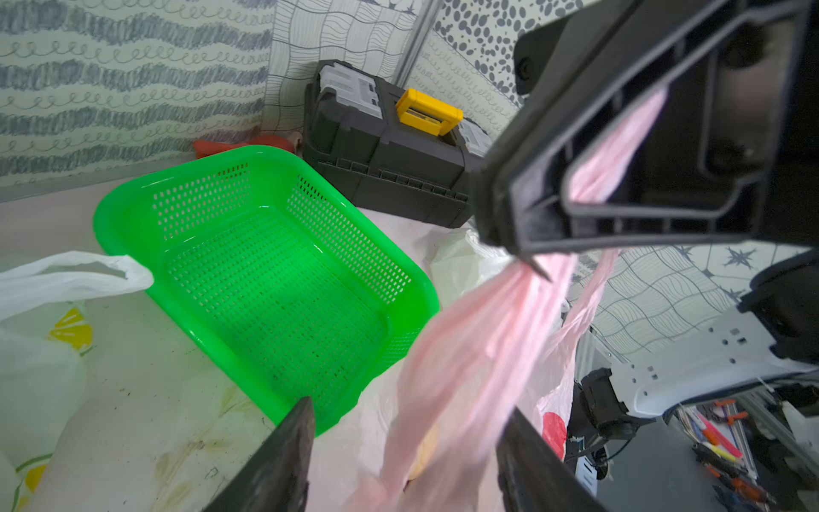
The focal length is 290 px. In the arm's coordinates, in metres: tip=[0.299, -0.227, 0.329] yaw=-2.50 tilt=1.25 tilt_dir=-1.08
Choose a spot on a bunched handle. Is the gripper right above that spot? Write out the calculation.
Bunched handle: pixel (500, 320)
Where the gripper would land: (404, 411)
Offset right in the image ≈ 0.003 m
Offset up in the image ≈ 0.007 m
Image right, in the arm's axes = (cos(yaw), sin(yaw)) = (cos(-2.50), sin(-2.50)) = (-0.801, -0.598)
Image up, in the arm's axes = (-sin(yaw), cos(yaw)) = (0.598, -0.801)
Move = offset right × image right + offset up × image up = 0.003 × (-0.801, -0.598) + 0.007 × (0.598, -0.801) = (0.002, -0.007) m
New position = tip + move = (0.299, -0.227) + (0.002, -0.007) = (0.301, -0.234) m
Length of the move = √(0.002² + (-0.007)²) = 0.007 m
Lined up (within 0.02 m)? 0.007 < 0.02, so yes
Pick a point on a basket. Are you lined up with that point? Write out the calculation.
Basket: pixel (190, 168)
Where the gripper would land: (404, 411)
Offset right in the image ≈ -0.203 m
Offset up in the image ≈ 0.289 m
Image right, in the arm's axes = (cos(yaw), sin(yaw)) = (cos(-2.50), sin(-2.50)) = (-0.801, -0.598)
Image up, in the arm's axes = (-sin(yaw), cos(yaw)) = (0.598, -0.801)
Move = offset right × image right + offset up × image up = -0.203 × (-0.801, -0.598) + 0.289 × (0.598, -0.801) = (0.335, -0.110) m
New position = tip + move = (0.299, -0.227) + (0.335, -0.110) = (0.634, -0.337) m
Length of the move = √(0.335² + (-0.110)²) = 0.353 m
Lined up (within 0.02 m)? 0.353 ≥ 0.02, so no
